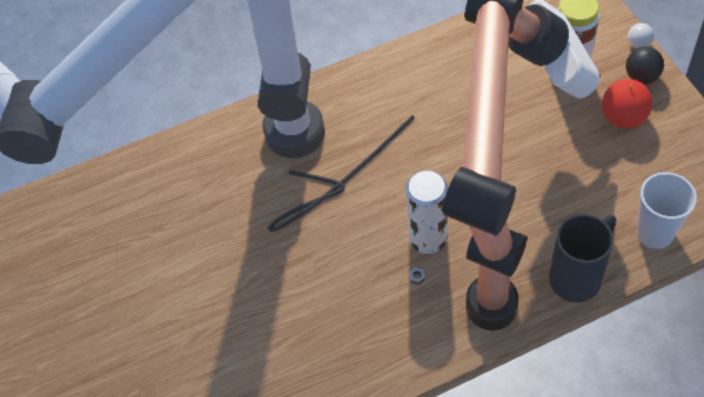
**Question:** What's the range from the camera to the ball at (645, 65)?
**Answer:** 142 cm

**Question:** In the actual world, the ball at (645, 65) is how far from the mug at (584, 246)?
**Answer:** 32 cm

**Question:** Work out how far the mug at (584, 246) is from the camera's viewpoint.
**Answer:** 129 cm

